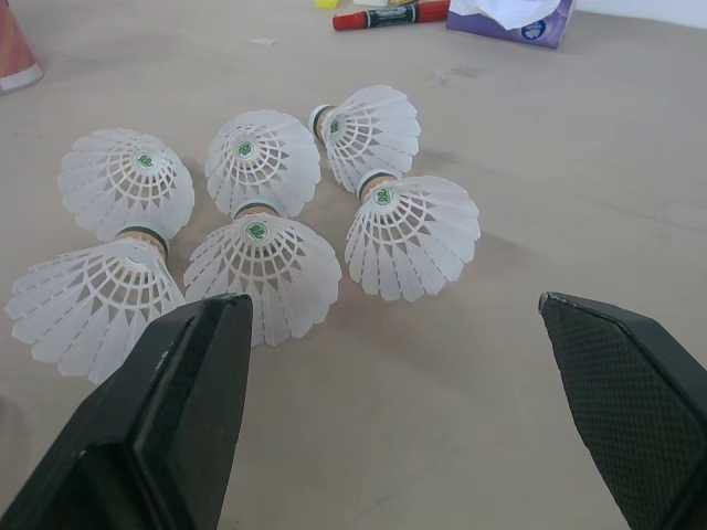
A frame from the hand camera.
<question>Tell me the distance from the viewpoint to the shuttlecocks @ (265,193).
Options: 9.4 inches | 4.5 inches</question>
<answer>9.4 inches</answer>
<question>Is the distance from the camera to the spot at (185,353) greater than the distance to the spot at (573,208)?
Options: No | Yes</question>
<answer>No</answer>
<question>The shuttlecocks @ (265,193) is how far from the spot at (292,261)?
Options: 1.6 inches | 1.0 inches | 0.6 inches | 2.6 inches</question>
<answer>2.6 inches</answer>
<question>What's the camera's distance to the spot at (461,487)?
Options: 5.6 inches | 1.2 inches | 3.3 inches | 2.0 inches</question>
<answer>5.6 inches</answer>
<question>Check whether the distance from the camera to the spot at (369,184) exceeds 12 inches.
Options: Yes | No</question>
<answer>No</answer>
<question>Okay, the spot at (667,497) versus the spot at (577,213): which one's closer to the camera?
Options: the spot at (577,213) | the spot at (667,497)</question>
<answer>the spot at (667,497)</answer>
